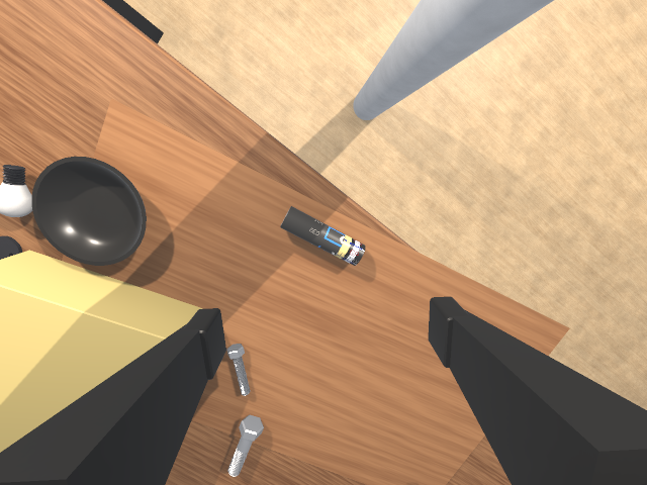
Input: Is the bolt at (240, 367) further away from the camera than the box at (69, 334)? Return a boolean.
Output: true
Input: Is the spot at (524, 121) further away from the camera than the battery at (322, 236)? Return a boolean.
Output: true
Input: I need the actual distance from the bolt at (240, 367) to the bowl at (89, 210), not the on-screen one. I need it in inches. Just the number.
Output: 6.7
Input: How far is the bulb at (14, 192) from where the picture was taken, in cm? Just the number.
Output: 21.8
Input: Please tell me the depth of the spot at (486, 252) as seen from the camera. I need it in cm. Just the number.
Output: 113.5
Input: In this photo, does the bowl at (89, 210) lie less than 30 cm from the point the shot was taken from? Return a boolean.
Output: true
